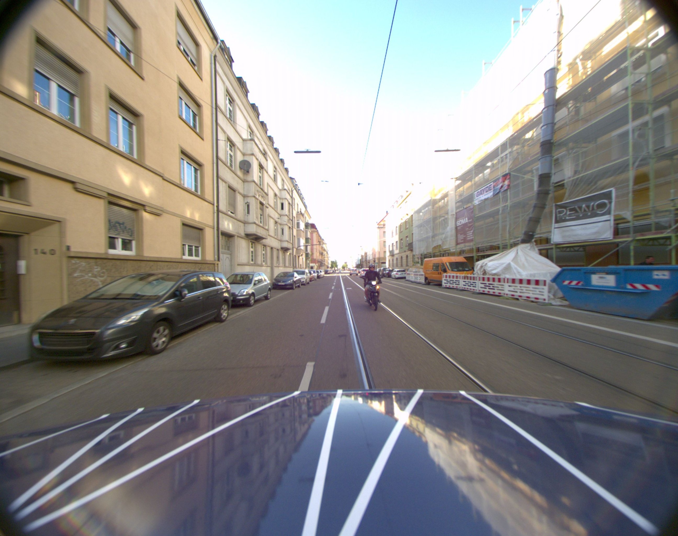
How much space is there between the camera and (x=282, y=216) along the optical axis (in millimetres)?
30359

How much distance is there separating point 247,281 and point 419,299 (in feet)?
29.4

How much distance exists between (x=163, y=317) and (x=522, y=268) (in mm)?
13829

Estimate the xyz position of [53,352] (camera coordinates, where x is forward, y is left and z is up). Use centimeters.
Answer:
(363, 437, -124)

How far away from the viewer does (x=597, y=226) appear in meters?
9.81

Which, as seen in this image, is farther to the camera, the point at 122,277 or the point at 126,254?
the point at 126,254

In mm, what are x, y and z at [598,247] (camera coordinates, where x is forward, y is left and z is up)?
(11544, -12512, 1114)

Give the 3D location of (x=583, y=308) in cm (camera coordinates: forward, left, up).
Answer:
(828, -847, -130)

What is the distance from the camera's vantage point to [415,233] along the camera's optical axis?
1316 inches

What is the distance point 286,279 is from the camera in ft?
61.6

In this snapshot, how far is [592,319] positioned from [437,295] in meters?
6.68

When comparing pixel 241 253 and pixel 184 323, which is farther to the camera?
pixel 241 253

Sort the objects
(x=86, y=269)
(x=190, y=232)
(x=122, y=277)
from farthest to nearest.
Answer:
(x=190, y=232) → (x=122, y=277) → (x=86, y=269)

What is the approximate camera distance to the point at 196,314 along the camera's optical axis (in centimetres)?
590

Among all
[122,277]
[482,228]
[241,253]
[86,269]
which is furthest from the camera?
[482,228]

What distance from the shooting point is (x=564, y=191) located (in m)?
12.2

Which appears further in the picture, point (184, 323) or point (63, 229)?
point (63, 229)

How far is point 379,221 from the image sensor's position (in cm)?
7788

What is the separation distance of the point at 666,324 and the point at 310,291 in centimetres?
1625

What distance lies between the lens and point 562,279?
9.02m

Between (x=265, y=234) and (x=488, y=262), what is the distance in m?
17.3

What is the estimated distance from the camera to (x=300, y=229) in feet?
138

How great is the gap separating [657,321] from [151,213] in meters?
16.8
